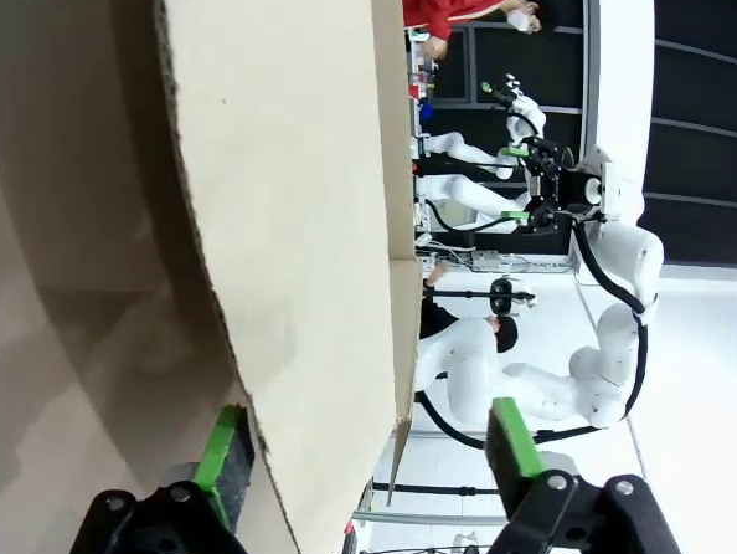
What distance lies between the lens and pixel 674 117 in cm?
385.1

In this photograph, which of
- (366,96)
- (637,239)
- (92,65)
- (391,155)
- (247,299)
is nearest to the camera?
(247,299)

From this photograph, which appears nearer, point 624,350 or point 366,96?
point 366,96

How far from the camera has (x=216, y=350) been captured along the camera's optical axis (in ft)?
0.82

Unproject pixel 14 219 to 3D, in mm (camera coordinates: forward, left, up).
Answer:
(111, 112, 19)

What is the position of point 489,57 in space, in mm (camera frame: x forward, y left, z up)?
(4085, -1225, 2221)

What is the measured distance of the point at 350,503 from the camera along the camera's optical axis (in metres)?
0.22

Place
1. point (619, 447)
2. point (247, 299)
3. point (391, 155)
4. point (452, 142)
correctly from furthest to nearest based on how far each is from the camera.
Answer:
1. point (619, 447)
2. point (452, 142)
3. point (391, 155)
4. point (247, 299)

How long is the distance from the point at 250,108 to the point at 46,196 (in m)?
0.08

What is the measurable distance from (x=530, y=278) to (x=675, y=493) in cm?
315.6

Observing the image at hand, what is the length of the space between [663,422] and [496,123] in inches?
132.45

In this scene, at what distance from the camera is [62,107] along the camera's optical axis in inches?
4.98

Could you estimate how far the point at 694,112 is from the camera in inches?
147.88

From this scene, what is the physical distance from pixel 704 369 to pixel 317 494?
4.78 meters

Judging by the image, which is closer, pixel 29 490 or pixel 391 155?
pixel 29 490

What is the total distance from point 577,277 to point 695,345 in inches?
66.34

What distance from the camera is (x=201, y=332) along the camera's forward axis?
0.765 ft

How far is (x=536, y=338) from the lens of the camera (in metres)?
4.35

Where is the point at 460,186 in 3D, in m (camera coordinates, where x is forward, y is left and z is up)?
(1.945, -0.410, 0.400)

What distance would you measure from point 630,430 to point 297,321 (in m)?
3.90

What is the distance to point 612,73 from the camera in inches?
148.13

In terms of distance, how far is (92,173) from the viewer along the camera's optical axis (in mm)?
147

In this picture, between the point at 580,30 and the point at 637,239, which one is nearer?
the point at 637,239
